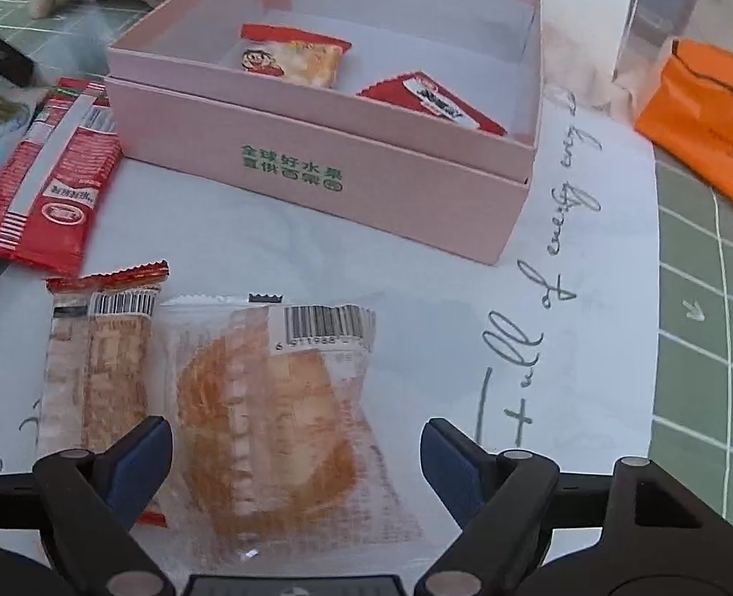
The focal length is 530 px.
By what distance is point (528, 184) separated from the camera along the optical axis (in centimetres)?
21.6

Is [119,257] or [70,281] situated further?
[119,257]

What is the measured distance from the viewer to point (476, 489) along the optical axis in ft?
0.321

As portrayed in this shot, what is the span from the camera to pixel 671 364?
9.31 inches

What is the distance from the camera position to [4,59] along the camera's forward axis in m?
0.227

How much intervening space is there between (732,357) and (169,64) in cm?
31.6

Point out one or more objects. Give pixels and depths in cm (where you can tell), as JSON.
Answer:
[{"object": "narrow packet", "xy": [99, 361]}, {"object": "yellow-red packet", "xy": [294, 53], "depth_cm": 30.8}, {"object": "red packet", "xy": [431, 100], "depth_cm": 31.1}, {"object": "pink box", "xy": [324, 173], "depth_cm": 23.8}]

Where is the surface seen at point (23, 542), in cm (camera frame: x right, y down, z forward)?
(-11.2, 8.3, 14.0)

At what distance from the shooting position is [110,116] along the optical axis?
0.271 m

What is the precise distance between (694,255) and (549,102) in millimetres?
144

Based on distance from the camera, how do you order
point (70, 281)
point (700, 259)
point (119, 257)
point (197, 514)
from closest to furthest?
point (197, 514) < point (70, 281) < point (119, 257) < point (700, 259)

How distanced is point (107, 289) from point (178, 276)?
3.8 centimetres

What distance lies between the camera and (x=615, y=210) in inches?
11.49

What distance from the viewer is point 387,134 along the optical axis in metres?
0.214

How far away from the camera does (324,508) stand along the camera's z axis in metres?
0.132

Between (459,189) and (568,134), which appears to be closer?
(459,189)

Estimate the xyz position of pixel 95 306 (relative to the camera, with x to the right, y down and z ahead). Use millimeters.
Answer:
(-105, 3, 191)

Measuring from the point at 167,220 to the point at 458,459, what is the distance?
19.4cm
